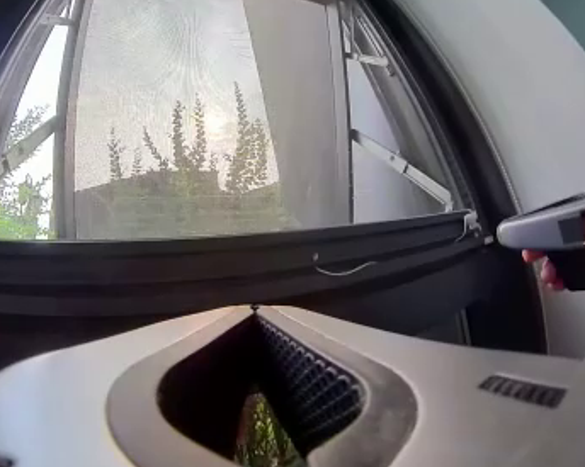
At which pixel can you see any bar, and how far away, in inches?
<215, 257>, 8.1 inches

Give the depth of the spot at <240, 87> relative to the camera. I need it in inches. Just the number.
20.8

